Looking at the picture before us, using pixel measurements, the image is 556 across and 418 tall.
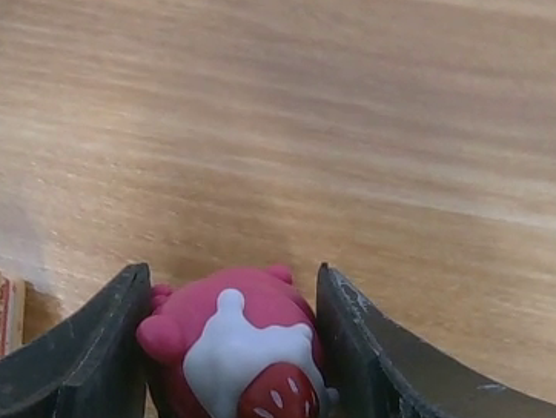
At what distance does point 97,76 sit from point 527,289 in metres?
0.152

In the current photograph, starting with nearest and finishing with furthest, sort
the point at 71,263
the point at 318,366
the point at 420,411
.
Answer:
the point at 420,411 → the point at 318,366 → the point at 71,263

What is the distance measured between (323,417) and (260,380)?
1.6 centimetres

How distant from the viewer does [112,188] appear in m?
0.187

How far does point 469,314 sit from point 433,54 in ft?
0.286

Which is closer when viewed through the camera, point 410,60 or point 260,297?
point 260,297

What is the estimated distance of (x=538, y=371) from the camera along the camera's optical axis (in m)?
0.176

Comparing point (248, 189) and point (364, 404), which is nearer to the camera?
point (364, 404)

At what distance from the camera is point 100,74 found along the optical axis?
19.9cm

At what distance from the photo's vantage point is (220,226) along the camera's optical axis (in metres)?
0.185

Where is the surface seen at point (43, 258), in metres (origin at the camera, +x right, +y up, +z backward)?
(-0.071, -0.015, -0.179)

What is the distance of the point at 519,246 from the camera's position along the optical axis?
0.187 m

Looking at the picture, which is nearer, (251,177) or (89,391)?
(89,391)

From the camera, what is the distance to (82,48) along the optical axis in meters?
0.202

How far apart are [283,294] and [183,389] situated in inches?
1.12

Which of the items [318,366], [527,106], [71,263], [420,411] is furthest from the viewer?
[527,106]

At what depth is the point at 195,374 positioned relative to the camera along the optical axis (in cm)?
11.3

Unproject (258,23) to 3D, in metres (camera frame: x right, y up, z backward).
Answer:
(-0.007, 0.064, -0.208)

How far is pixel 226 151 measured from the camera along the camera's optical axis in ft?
0.633

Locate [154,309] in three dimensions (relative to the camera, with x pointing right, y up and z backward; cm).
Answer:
(-2.7, -2.2, -13.0)

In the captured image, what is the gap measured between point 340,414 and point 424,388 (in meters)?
0.045

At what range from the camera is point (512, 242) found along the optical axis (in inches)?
7.38
